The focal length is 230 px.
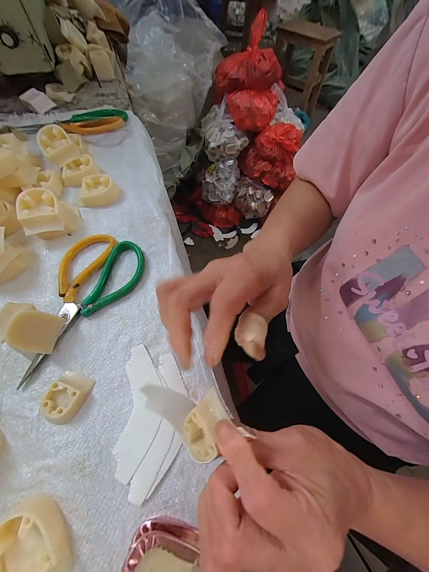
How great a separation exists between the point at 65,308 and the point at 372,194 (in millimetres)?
341

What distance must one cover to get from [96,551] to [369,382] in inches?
10.91

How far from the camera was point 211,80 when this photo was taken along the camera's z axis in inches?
39.91

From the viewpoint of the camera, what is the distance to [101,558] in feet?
0.59

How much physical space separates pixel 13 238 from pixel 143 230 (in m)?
0.17

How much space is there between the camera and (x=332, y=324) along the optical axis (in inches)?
9.57

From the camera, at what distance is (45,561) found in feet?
0.55

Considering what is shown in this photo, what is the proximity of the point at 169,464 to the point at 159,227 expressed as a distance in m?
0.28

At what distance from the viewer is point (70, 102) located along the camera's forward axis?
1.544ft

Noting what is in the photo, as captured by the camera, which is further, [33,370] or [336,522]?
[33,370]

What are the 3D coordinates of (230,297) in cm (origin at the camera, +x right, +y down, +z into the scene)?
(1.0, 0.7, 13.9)

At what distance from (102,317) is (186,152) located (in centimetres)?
101.4

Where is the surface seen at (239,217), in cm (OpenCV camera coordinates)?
(13.5, -37.2, 122.0)

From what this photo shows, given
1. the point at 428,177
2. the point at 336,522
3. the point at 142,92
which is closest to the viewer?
the point at 336,522

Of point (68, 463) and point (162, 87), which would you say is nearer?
point (68, 463)

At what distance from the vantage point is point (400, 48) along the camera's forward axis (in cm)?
17.5

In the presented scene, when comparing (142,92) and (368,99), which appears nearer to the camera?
(368,99)

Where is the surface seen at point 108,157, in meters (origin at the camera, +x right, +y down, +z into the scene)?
(-0.185, -0.222, 0.392)

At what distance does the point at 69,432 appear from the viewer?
0.22 m

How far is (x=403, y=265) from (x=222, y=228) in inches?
44.16

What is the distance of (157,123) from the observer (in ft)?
2.87

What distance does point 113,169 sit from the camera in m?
0.38

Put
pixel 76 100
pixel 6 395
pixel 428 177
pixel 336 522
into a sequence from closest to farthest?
pixel 336 522, pixel 428 177, pixel 6 395, pixel 76 100
